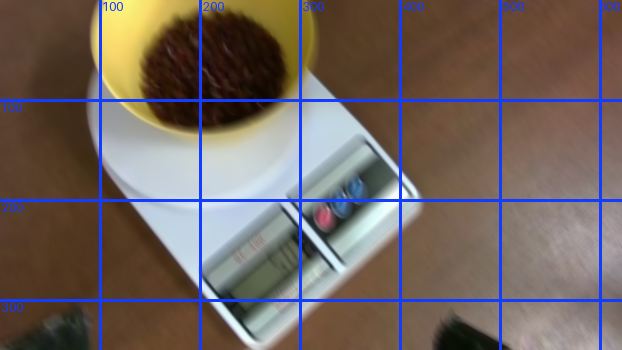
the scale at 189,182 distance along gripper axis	5.7 inches
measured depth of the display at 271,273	9.3 inches
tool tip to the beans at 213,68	7.2 inches
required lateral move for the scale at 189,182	Left
